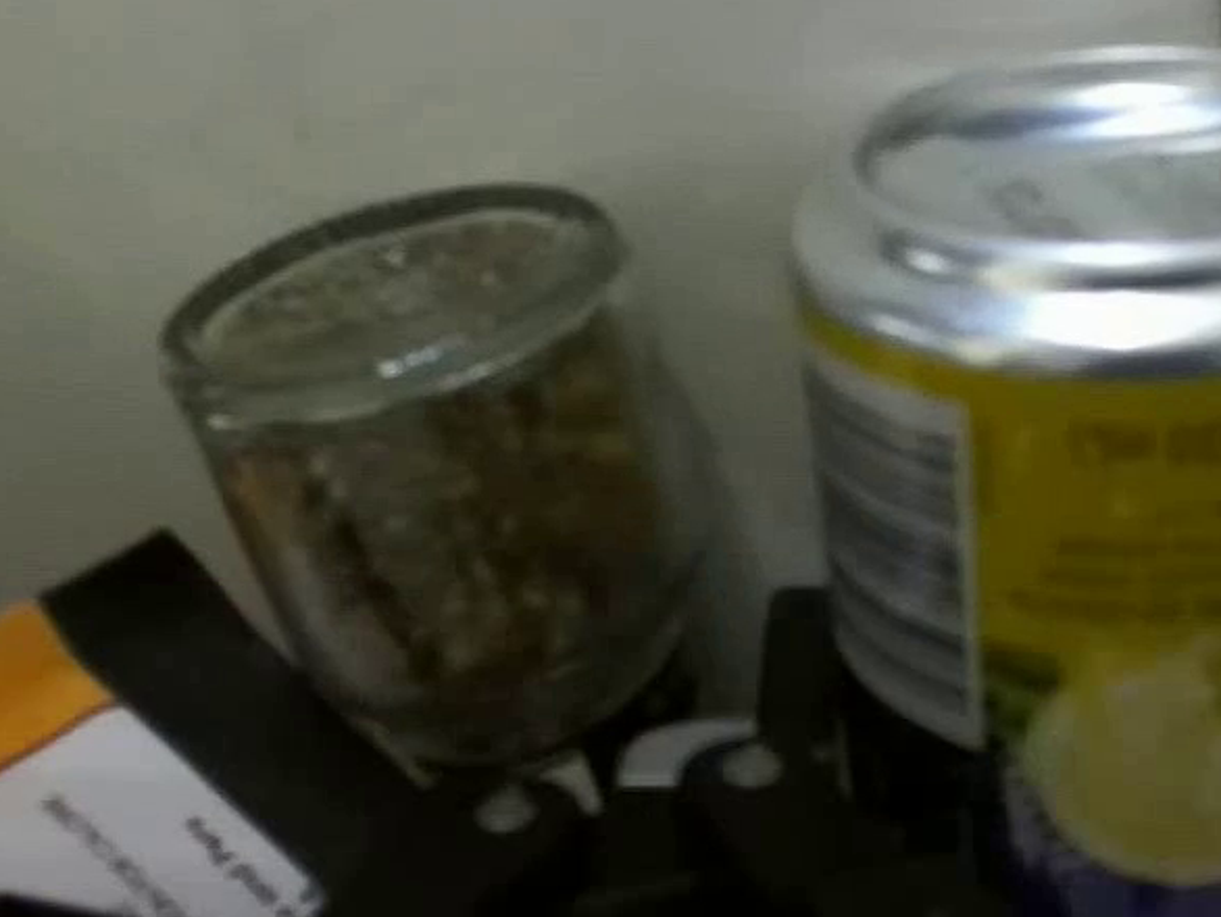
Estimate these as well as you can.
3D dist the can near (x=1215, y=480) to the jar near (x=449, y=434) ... 65 millimeters.
